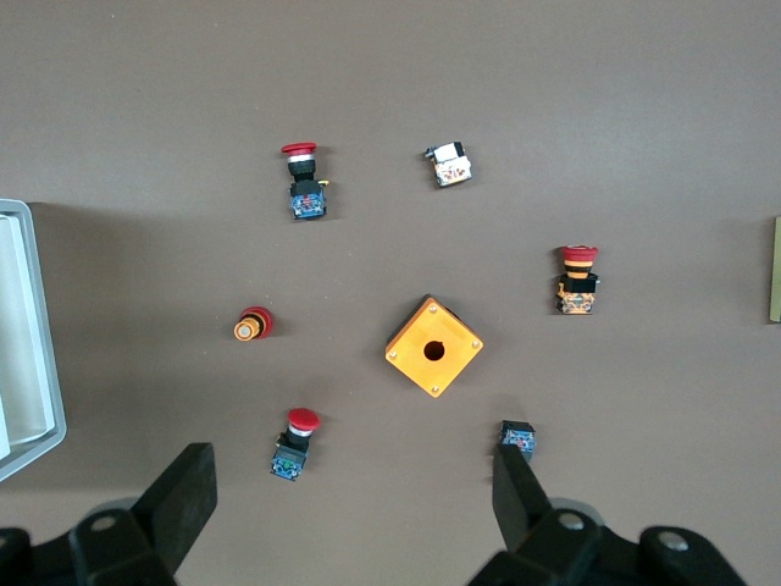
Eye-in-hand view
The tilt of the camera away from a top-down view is 9°.
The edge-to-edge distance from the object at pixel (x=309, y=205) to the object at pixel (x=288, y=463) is 26 cm.
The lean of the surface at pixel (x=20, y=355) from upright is 41°.
